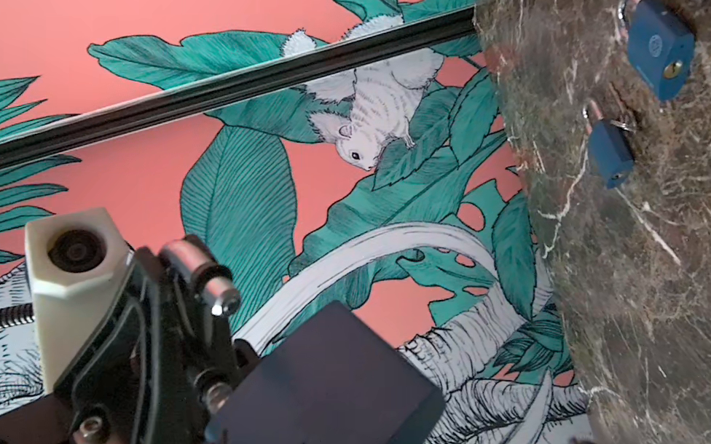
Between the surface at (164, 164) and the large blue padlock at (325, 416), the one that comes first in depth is the large blue padlock at (325, 416).
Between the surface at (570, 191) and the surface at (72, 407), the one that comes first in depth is the surface at (72, 407).
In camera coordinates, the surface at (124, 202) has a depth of thirty-three inches.
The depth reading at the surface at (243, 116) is thirty-two inches.
